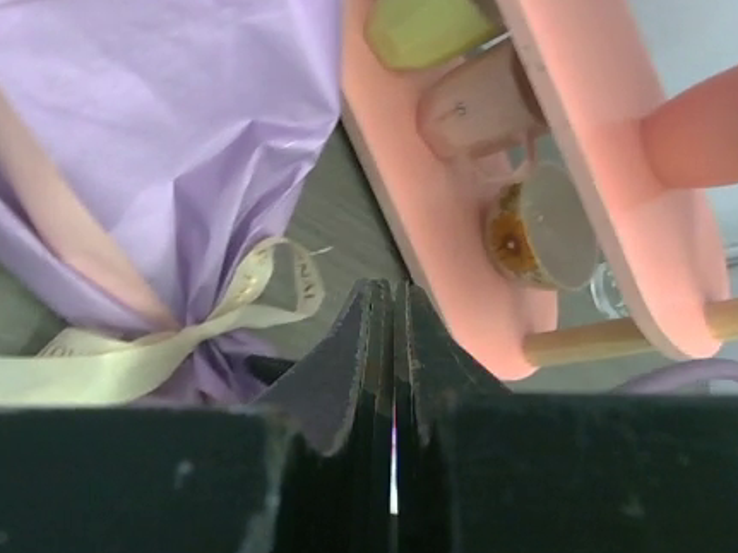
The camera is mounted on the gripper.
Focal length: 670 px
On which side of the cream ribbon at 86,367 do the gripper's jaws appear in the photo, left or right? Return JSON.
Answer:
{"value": "right"}
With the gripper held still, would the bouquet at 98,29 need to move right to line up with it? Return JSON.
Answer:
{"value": true}
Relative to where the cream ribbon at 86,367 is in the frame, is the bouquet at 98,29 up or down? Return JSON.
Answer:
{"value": "up"}
